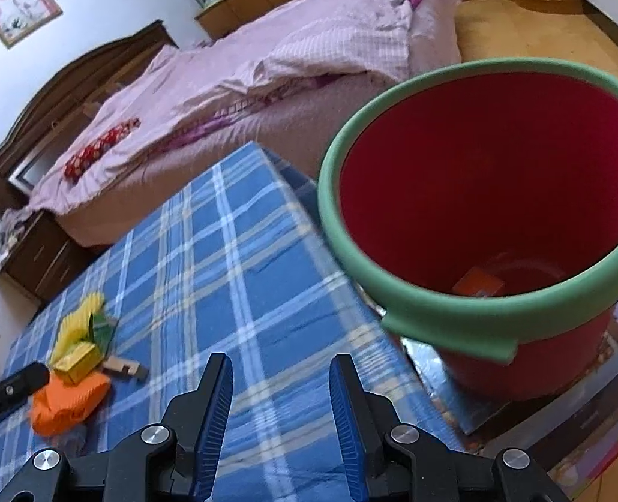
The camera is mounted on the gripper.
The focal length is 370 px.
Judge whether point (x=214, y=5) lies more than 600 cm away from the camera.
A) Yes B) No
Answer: B
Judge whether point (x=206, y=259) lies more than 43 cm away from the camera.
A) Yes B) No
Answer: B
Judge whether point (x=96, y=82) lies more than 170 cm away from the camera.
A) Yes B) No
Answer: A
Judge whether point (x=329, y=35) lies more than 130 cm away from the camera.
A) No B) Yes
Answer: A
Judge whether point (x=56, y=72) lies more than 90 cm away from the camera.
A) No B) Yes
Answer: B
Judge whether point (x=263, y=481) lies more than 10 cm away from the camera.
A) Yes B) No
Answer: A
